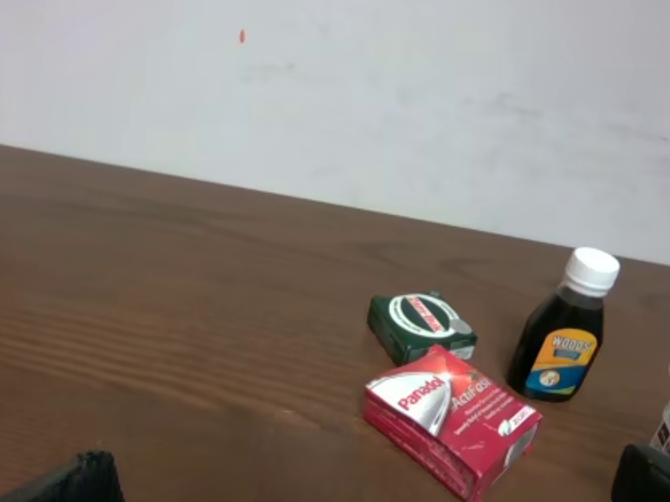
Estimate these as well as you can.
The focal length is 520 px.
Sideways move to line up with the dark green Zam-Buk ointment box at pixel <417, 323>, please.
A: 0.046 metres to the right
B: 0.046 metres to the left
A
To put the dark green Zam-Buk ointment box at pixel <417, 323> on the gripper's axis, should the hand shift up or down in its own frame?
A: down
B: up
A
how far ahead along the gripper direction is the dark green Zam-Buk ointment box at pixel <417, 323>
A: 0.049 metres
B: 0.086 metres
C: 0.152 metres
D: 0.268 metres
D
